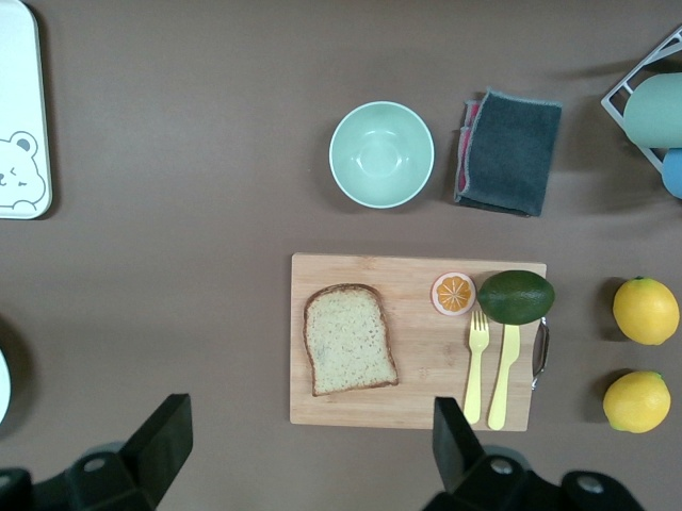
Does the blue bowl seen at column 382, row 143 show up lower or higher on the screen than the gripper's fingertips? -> higher
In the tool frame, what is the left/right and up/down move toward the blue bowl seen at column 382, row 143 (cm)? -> right by 6.2 cm; up by 16.0 cm
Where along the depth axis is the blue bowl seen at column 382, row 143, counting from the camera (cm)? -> 51.0 cm
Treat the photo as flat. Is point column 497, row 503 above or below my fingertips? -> below
